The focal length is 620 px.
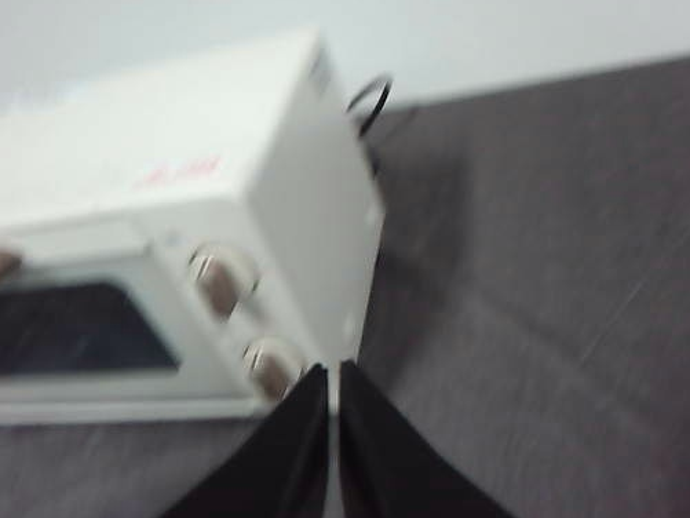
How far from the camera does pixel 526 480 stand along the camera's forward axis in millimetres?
360

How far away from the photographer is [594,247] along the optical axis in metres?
0.480

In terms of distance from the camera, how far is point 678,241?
46.0 centimetres

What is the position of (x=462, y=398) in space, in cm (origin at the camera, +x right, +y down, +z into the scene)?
(7.6, 9.1, 41.2)

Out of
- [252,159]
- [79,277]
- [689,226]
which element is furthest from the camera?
[689,226]

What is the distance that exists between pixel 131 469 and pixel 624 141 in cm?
49.3

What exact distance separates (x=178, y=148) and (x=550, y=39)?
48.5 cm

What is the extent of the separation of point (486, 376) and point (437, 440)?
0.185 ft

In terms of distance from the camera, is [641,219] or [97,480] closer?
[97,480]

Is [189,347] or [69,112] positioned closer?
[189,347]

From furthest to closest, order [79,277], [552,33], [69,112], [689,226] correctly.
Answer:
[552,33] → [689,226] → [69,112] → [79,277]

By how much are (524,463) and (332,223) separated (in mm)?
183

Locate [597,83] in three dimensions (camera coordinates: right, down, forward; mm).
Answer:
(266, -186, 658)

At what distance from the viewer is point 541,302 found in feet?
1.490

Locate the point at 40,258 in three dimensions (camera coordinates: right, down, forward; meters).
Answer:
(-0.168, 0.000, 0.341)

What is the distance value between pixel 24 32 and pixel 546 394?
746 mm

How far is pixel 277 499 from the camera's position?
76 mm

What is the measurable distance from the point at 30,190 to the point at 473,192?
1.228ft

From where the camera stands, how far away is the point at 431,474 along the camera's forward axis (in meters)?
0.082

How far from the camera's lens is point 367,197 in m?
0.495

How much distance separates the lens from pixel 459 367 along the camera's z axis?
0.430 metres

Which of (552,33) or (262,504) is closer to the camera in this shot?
(262,504)

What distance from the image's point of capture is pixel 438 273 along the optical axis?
50.7 centimetres
